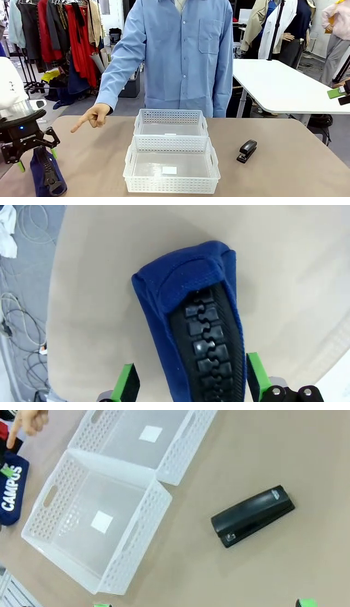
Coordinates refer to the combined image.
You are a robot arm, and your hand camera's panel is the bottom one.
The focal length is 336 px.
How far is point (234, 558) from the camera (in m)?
0.49
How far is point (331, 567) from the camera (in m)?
0.42
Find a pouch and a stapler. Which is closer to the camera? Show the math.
Pouch: at (7, 490), depth: about 81.9 cm
Stapler: at (253, 515), depth: about 45.6 cm
Depths: 45.6 < 81.9
Answer: stapler
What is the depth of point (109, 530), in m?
0.63
